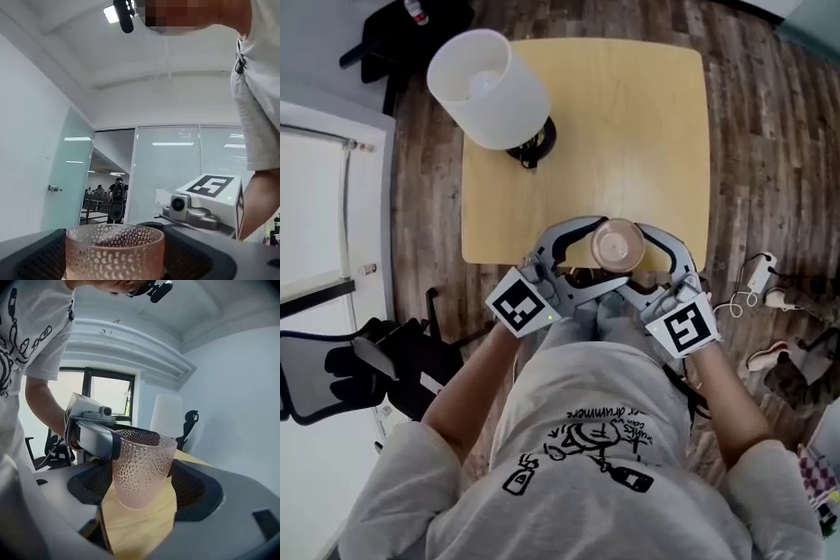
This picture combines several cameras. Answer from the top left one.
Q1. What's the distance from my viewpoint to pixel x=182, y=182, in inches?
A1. 77.7 inches

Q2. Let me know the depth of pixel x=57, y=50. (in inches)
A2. 72.8 inches

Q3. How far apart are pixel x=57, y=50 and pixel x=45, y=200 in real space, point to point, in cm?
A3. 243.7 centimetres

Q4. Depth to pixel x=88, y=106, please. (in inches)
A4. 107.6 inches

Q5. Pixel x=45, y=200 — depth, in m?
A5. 1.354 metres

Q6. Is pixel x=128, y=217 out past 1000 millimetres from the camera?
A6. yes

